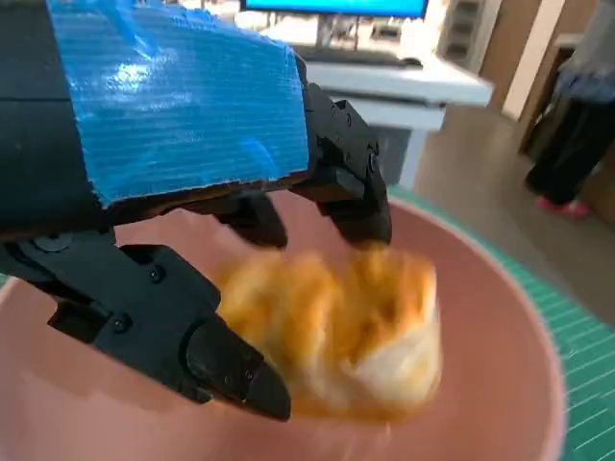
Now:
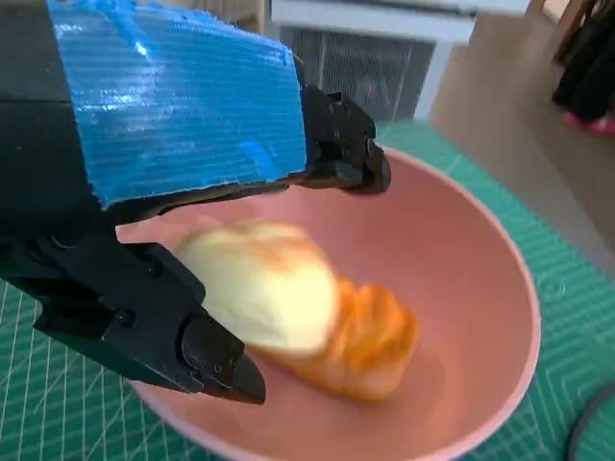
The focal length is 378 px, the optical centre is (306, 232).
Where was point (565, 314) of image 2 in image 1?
[581, 380]
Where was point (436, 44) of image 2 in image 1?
[411, 131]
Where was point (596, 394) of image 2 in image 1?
out of view
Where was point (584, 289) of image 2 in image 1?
[596, 351]
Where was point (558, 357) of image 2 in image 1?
[585, 433]
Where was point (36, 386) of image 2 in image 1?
out of view
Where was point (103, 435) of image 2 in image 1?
out of view
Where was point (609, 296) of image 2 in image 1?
out of view
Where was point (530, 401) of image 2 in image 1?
out of view
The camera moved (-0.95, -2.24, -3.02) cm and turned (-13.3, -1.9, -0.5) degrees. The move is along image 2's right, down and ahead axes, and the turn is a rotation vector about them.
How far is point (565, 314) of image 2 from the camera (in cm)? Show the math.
In image 1: (581, 380)
Lens distortion: small
Corrected for the turn = (581, 380) rotated by (13.3, 1.9, 0.5) degrees = (582, 290)
Disparity in y = 290 - 314 = -24 px
Pixels from centre = 290 - 232 = 58 px
Depth = (focal length * move down - pixels from centre * move ahead) / disparity = (378 * (-2.24) - 58 * (-3.02)) / (-24) = (-846.72 - (-175.16)) / (-24) = -671.56 / (-24) = 28.0 cm
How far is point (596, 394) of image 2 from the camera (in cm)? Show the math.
In image 1: out of view, so can't triangulate
Estimated depth: about 23.8 cm
